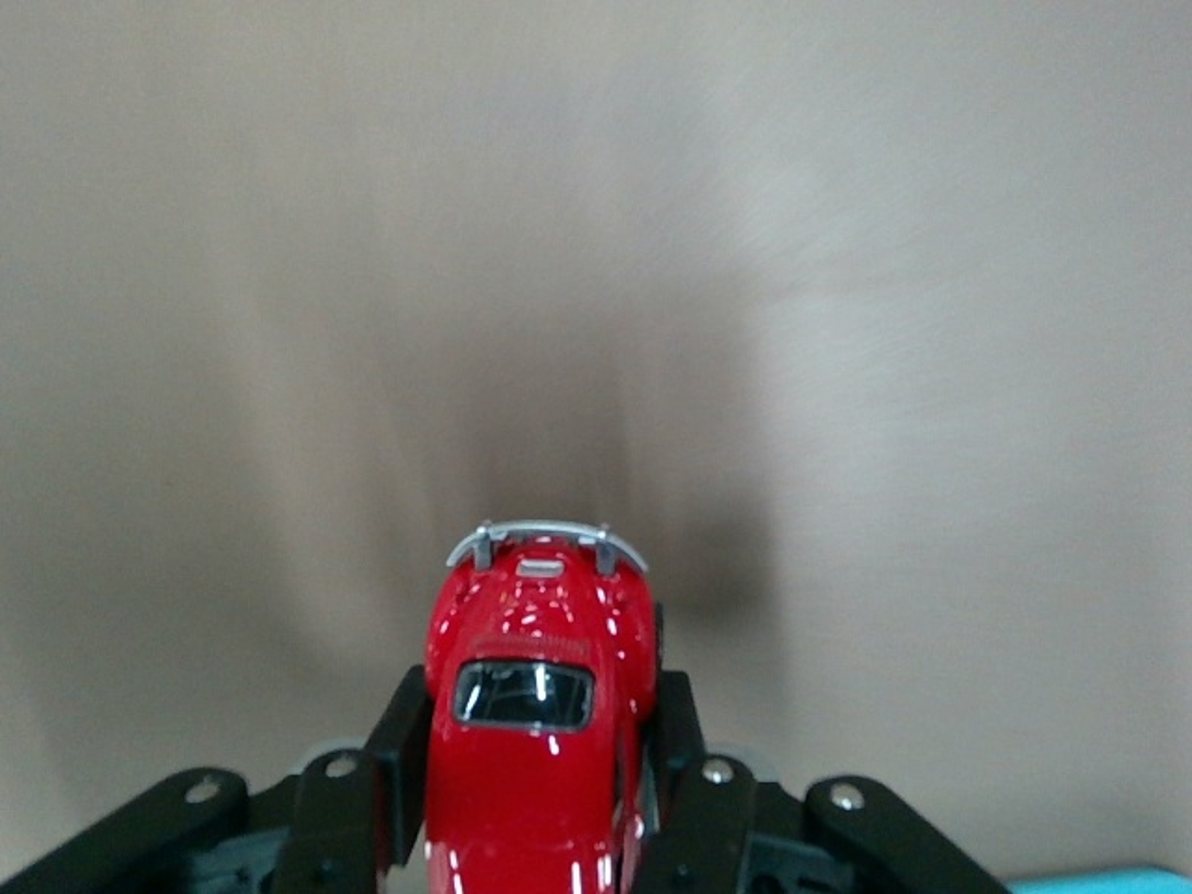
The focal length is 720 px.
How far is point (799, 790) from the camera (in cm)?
20.6
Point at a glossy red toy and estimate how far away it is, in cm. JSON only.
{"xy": [537, 716], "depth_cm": 12.0}
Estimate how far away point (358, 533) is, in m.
0.210
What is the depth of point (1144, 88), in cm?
16.8
